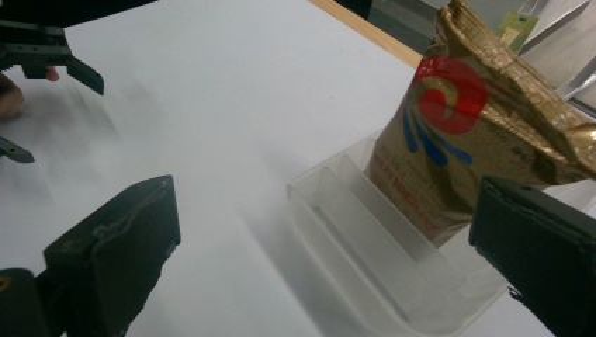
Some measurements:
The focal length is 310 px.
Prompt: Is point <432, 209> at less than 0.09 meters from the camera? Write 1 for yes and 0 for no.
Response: 0

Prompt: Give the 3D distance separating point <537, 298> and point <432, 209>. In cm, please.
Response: Around 12.1 centimeters, point to point.

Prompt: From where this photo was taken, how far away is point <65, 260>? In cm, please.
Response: The camera is 5.4 centimeters from point <65, 260>.

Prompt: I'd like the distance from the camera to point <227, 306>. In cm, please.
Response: I'd say 24.6 centimeters.

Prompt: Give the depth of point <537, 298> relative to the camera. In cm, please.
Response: Looks like 6.9 centimeters.

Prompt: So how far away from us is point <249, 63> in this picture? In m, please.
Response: Somewhere near 0.419 meters.

